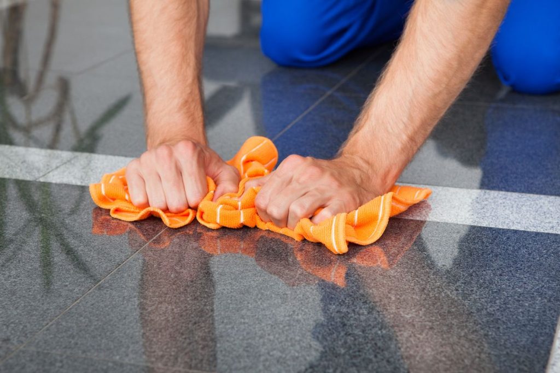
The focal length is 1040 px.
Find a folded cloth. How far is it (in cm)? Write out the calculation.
Pixel: (246, 211)
Edge pixels: (89, 191), (425, 197)
Apparent size = √((425 − 89)² + (197 − 191)²) = 336 px
Physical size ≈ 40.0 cm
Distance from the camera = focal length × physical size ÷ apparent size = 1040 × 40.0 ÷ 336 = 123.8 cm
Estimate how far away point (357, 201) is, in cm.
123.0
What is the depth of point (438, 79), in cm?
128.1
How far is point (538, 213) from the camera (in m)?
1.294
